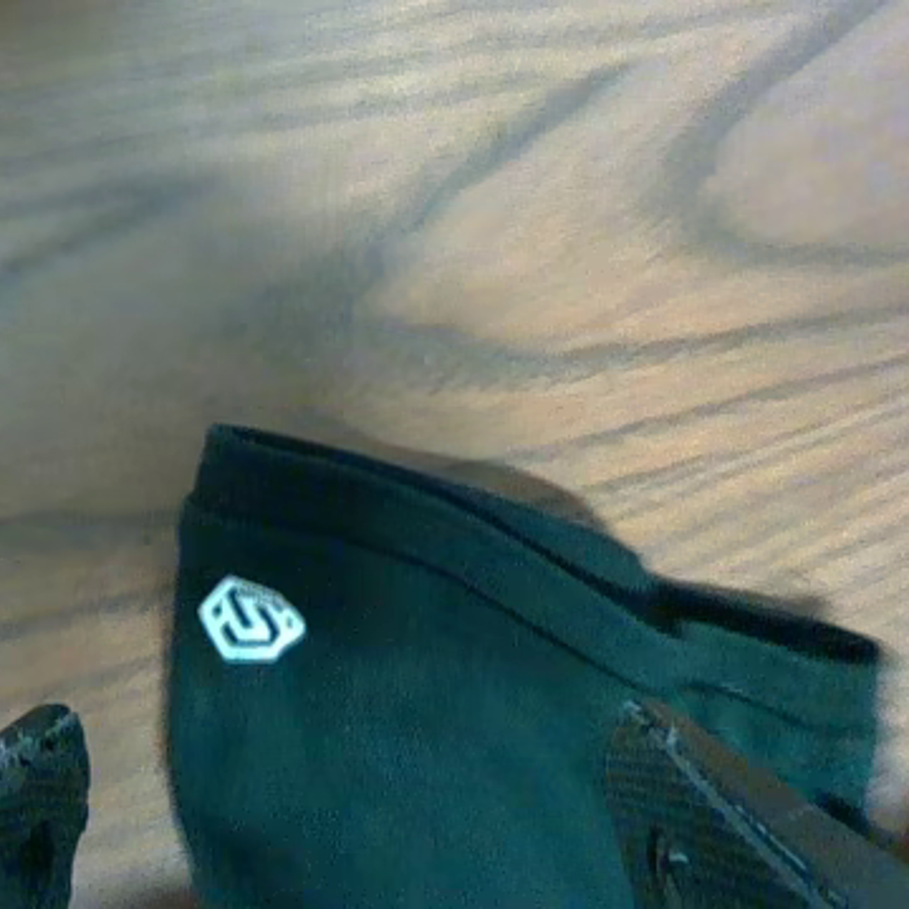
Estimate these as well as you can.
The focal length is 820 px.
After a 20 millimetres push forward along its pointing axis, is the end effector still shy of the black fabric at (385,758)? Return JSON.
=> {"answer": true}
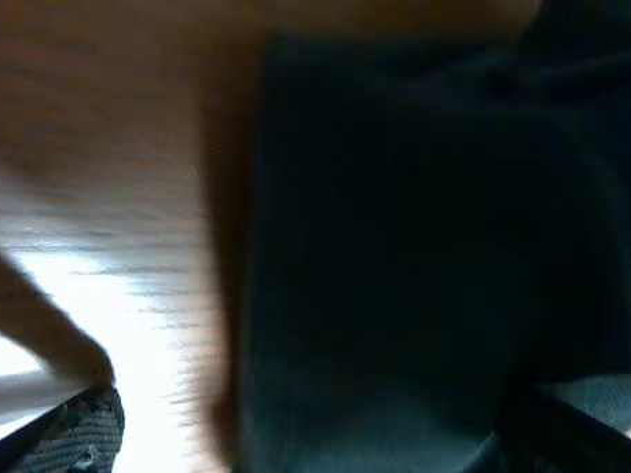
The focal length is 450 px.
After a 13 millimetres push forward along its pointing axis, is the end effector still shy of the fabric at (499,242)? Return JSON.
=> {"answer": true}
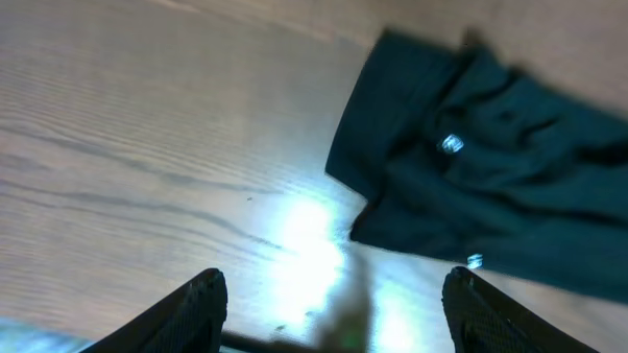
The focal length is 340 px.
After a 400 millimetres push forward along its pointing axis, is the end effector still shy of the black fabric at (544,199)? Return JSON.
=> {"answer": false}
